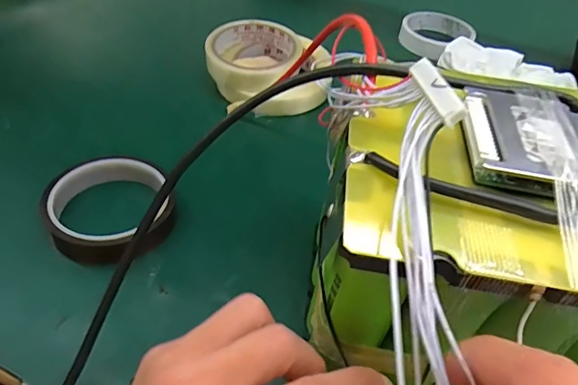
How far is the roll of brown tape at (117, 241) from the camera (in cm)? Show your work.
Opposite edges: (40, 206), (175, 206)
True span ≈ 9.8 cm
Span in pixels = 175 - 40 = 135 px
Focal length ≈ 460 px
Depth = focal length × true span / span in pixels = 460 × 9.8 / 135 = 33.4 cm
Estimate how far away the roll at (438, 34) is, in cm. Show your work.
Opposite edges: (403, 17), (473, 40)
True span ≈ 9.5 cm
Span in pixels = √((473 - 403)² + (40 - 17)²) = 74 px
Depth = focal length × true span / span in pixels = 460 × 9.5 / 74 = 59.1 cm
